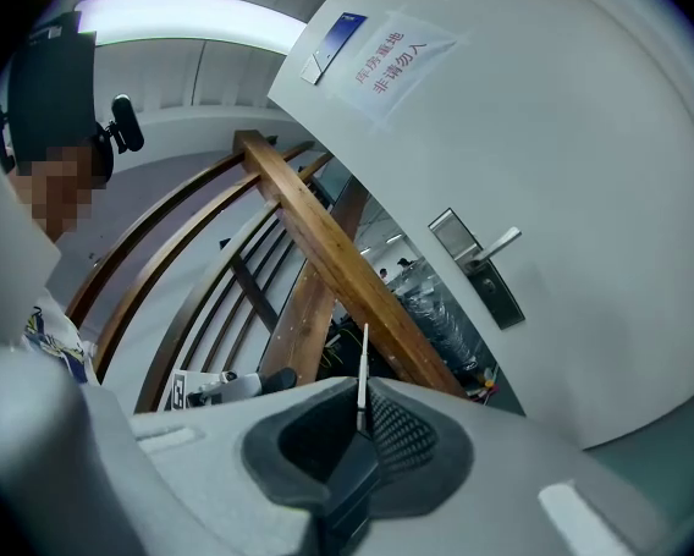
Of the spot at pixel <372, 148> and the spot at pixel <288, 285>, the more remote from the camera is the spot at pixel <288, 285>.
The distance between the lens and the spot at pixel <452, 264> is 41.1 cm.
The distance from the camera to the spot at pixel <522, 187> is 26.0 cm.
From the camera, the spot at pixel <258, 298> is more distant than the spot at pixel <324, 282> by 103.3 cm.
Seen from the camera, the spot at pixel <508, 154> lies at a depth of 25.5 cm.
